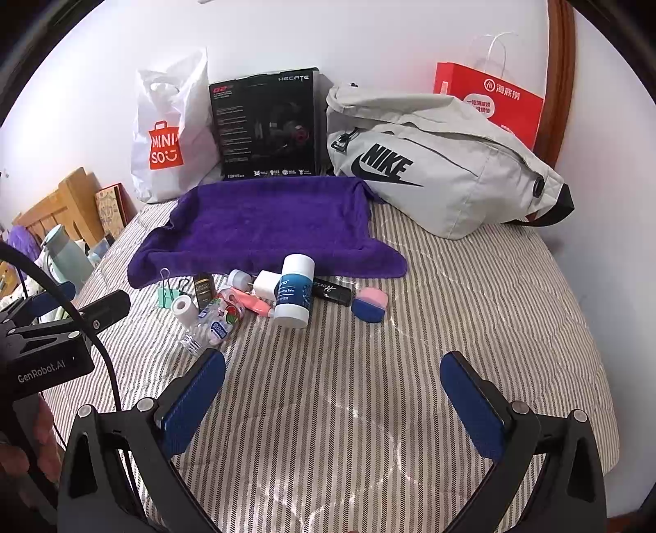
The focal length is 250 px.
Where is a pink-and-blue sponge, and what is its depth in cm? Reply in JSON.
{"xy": [369, 306], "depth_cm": 26.4}
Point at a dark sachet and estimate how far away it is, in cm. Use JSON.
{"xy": [204, 288], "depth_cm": 29.5}
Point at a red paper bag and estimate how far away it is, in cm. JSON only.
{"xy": [491, 103], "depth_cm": 31.9}
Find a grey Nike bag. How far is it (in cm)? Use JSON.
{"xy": [431, 163], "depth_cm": 31.1}
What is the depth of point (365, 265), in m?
0.298
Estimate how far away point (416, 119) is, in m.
0.330
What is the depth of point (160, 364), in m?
0.225
